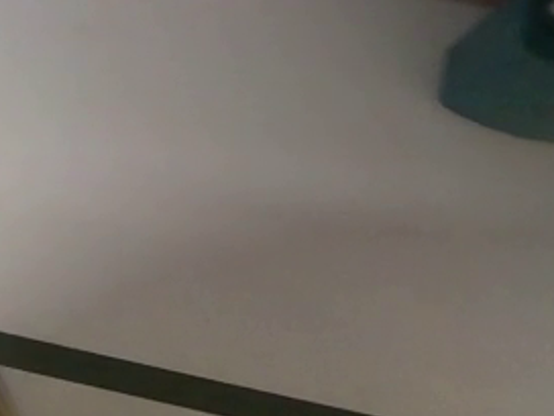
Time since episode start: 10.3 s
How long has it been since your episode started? 10.3 s
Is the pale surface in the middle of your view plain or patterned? plain, with soft shading
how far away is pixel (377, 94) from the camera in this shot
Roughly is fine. It's roughly 0.10 meters from the lens.
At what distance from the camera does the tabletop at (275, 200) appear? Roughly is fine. Roughly 0.10 meters.
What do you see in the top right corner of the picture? part of a dark teal object with an angular outline
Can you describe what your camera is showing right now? A blurry, dim view of a pale, mostly empty surface with a dark strip along its lower edge and part of a teal object in the upper right corner.
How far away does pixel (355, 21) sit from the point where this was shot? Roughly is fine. Roughly 0.10 meters from the viewpoint.
